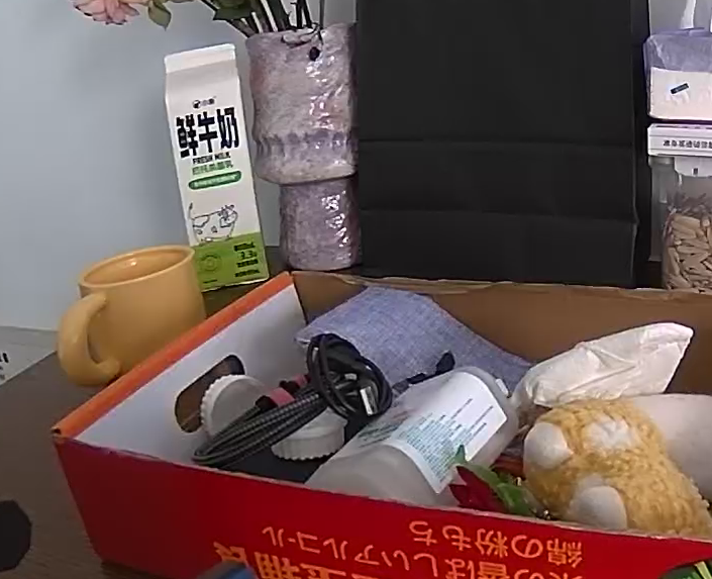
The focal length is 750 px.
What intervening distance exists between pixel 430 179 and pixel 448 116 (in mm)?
59

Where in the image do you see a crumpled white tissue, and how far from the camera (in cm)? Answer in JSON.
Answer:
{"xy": [606, 362], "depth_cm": 30.5}

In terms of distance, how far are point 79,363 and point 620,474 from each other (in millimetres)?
384

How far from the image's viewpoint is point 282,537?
0.890ft

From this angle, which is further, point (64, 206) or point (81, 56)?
point (64, 206)

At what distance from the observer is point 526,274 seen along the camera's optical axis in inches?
25.20

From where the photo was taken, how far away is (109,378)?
1.764ft

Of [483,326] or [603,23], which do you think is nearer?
[483,326]

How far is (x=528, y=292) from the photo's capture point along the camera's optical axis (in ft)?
1.429

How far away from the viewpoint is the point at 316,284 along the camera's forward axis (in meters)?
0.502

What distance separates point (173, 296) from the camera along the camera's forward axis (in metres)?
0.550

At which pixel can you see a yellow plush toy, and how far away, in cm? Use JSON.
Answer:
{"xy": [621, 463], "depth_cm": 27.3}

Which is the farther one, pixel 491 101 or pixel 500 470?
pixel 491 101

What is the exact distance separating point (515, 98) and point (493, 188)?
0.081m

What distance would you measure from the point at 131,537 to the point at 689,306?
31.9cm

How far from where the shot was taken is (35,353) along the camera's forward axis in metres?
1.220

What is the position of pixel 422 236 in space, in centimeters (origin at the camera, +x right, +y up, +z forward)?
(6.0, 4.8, 68.3)

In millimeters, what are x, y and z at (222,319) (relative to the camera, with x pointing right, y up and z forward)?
(-79, -16, 439)

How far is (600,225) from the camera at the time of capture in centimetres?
59.4
